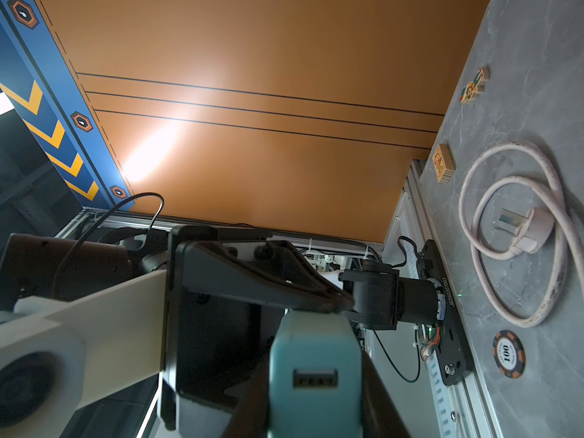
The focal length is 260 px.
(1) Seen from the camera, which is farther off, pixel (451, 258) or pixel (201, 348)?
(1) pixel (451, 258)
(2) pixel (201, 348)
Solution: (1) pixel (451, 258)
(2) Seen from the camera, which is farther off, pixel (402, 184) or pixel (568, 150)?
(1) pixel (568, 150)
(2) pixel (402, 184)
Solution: (2) pixel (402, 184)
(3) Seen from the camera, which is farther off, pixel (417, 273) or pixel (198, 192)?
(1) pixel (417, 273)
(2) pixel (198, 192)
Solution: (2) pixel (198, 192)
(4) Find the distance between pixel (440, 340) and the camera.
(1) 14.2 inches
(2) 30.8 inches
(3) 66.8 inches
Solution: (1) 14.2 inches
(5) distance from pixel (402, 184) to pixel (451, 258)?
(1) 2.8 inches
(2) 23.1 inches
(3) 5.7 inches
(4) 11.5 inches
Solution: (4) 11.5 inches
